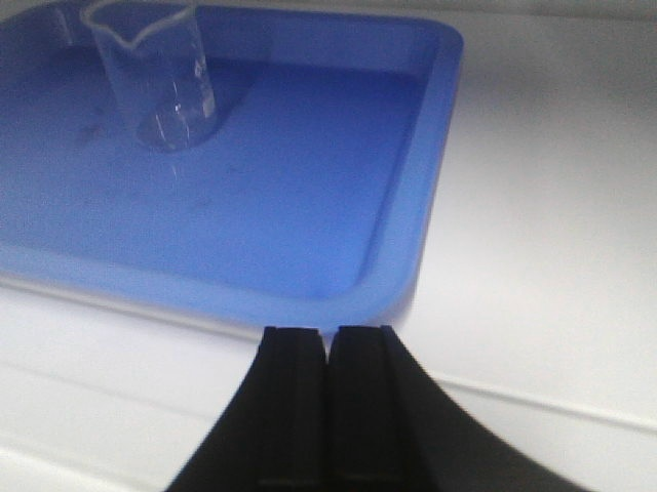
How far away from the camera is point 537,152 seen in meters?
0.284

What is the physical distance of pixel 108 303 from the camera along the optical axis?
0.215 m

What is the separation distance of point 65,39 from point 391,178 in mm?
298

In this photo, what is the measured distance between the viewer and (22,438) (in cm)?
17.3

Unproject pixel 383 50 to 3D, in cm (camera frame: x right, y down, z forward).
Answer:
(3.8, -12.2, 34.7)

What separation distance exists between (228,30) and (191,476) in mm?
363

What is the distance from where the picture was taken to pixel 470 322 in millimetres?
201

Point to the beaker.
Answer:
(154, 77)

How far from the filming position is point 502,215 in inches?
9.69

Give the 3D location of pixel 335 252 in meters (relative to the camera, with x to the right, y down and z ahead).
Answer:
(0.004, 0.011, 0.227)

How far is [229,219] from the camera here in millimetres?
247

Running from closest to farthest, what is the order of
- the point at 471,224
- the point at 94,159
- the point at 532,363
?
the point at 532,363 < the point at 471,224 < the point at 94,159

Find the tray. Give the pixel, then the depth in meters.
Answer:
(349, 226), 0.241 meters

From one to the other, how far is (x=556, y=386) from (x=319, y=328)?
3.40 inches

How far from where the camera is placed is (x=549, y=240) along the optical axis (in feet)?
0.764

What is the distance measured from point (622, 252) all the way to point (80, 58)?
0.387 m

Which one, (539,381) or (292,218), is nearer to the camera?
(539,381)

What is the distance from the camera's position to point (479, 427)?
0.074m

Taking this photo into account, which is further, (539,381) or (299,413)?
(539,381)
